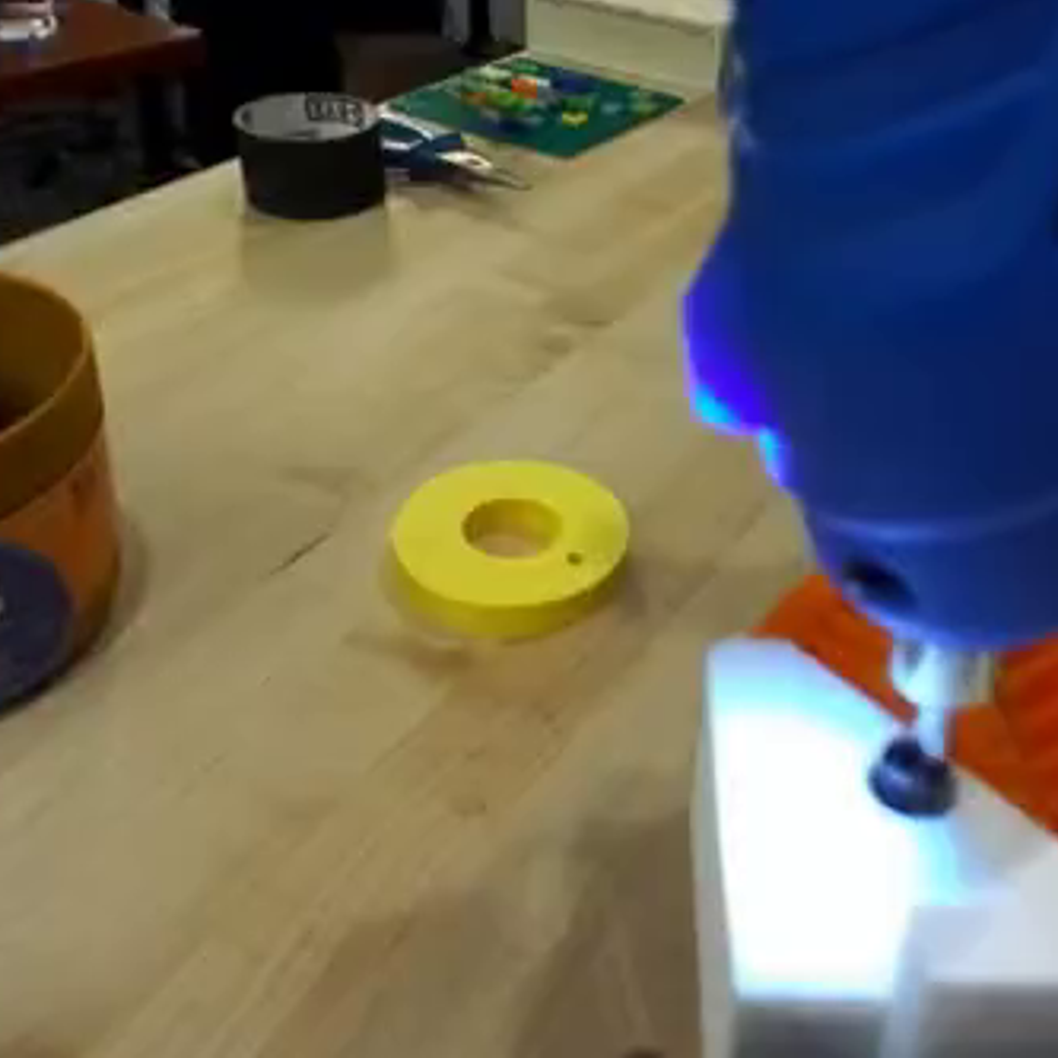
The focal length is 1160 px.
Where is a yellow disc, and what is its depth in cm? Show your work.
Position in the image: (513, 529)
Endpoints: (392, 549), (627, 549)
Span in pixels = 627 − 392 = 235 px
Actual span ≈ 8.5 cm
Distance from the camera = focal length × actual span / span in pixels = 1160 × 8.5 / 235 = 42.0 cm
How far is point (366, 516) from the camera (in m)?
0.458
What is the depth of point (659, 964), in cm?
30.9
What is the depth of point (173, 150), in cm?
221.9
